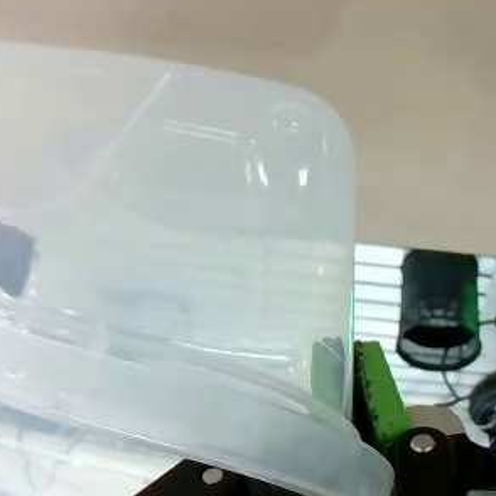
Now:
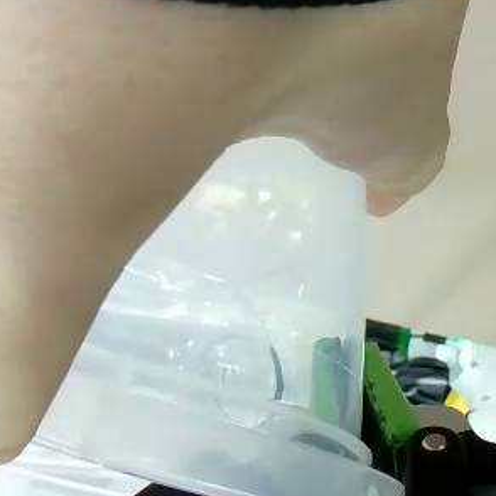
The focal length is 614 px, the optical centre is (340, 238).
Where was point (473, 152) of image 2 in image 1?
out of view
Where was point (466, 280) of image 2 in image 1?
out of view
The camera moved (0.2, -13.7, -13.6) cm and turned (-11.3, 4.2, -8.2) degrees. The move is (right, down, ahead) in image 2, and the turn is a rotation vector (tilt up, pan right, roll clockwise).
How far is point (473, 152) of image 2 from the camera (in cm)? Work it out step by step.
In image 1: out of view, so can't triangulate
Estimated depth ≈ 34.6 cm
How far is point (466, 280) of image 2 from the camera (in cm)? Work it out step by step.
In image 1: out of view, so can't triangulate
Estimated depth ≈ 45.4 cm
